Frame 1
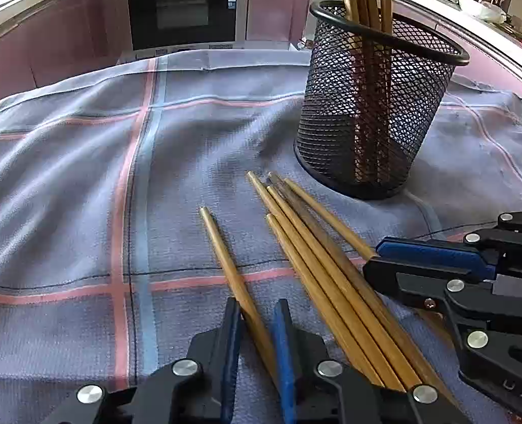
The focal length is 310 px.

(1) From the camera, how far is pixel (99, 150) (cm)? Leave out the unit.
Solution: 18.0
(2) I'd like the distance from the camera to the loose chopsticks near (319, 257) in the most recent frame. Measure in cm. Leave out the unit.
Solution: 14.2
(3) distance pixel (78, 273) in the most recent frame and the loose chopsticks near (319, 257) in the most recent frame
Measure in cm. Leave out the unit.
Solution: 11.4
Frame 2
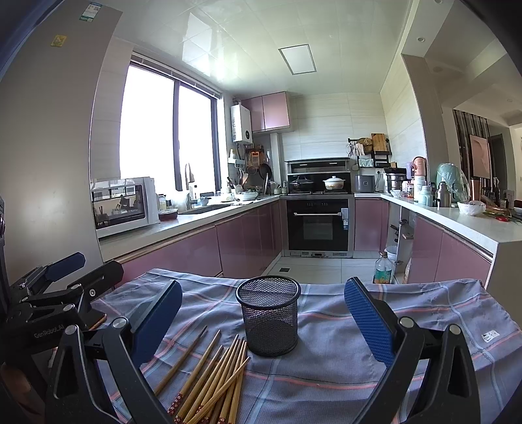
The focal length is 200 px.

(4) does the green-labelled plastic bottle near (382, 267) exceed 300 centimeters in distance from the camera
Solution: No
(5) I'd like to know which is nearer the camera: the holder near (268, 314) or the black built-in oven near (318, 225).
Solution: holder
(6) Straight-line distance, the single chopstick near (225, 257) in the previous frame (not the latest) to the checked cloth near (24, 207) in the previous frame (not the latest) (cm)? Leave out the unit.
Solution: 12.5
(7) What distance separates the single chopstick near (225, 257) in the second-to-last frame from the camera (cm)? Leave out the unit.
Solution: 14.1
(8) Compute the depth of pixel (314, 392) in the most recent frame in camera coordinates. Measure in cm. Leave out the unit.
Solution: 17.2
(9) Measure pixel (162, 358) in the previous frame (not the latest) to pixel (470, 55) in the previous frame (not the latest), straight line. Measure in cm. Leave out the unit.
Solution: 96.2
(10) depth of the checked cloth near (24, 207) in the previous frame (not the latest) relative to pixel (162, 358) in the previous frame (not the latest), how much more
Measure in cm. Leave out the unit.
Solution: 3.7
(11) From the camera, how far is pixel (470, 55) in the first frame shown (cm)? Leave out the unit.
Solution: 64.0
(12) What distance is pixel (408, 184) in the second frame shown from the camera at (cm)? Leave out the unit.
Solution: 142.4
